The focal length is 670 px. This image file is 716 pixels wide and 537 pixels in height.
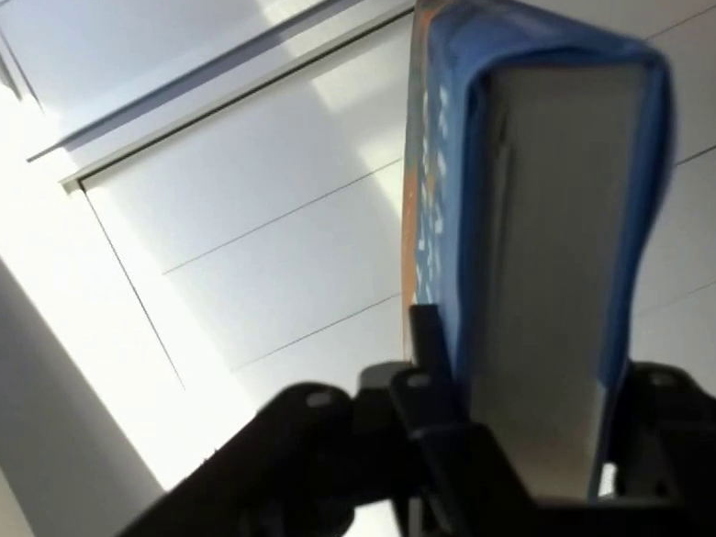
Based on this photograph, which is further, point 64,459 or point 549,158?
point 64,459

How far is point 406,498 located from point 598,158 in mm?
68

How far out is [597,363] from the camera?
125 mm

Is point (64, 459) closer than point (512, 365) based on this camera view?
No

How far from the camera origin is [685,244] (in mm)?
2136

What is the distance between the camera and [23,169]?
2254 millimetres

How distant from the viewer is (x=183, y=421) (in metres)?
2.297

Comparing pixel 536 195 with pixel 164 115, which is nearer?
pixel 536 195

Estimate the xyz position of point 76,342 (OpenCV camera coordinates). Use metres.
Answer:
(-0.944, 0.251, 2.297)

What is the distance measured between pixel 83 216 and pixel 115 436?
75.3 centimetres

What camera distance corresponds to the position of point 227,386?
2.356m

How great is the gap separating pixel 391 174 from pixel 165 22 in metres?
0.875

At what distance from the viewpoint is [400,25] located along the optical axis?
212.2 cm

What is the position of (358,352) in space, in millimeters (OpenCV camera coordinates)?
(3, 288, 2313)

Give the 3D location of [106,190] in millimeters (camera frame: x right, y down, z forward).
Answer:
(-845, -262, 2293)

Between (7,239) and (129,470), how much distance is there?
34.58 inches

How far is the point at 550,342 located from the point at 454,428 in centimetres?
3.1

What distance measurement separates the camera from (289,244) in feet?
7.434

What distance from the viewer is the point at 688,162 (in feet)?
6.881

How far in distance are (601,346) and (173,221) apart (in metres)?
2.270

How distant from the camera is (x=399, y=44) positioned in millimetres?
2125
